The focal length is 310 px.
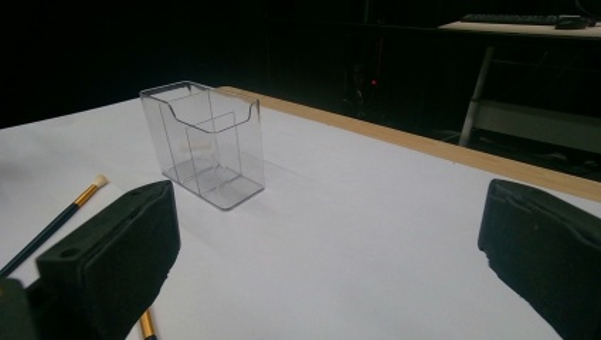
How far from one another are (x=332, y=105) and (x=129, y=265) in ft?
5.980

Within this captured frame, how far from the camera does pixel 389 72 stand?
2.053 m

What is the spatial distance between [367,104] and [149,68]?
1.468m

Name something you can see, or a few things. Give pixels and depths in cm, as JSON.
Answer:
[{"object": "brush", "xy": [54, 224], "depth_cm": 28.7}]

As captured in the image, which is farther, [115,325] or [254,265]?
[254,265]

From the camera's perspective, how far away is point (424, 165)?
397 millimetres

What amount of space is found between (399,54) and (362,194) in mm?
1810

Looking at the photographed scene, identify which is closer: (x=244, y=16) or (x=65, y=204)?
(x=65, y=204)

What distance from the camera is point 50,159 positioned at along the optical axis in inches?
15.96

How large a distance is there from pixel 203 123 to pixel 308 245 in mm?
158

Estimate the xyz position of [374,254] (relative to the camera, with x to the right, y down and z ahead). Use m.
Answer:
(0.064, 0.072, 0.262)

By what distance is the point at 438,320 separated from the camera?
20.8 centimetres

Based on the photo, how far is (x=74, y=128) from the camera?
496mm

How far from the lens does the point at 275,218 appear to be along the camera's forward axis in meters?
0.303

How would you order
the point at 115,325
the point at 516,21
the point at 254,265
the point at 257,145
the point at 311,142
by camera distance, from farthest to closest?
the point at 516,21 > the point at 311,142 > the point at 257,145 > the point at 254,265 > the point at 115,325

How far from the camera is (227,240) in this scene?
276 mm

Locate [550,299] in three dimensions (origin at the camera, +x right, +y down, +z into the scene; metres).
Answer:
(0.056, 0.029, 0.068)

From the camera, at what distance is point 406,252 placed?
26.3 cm
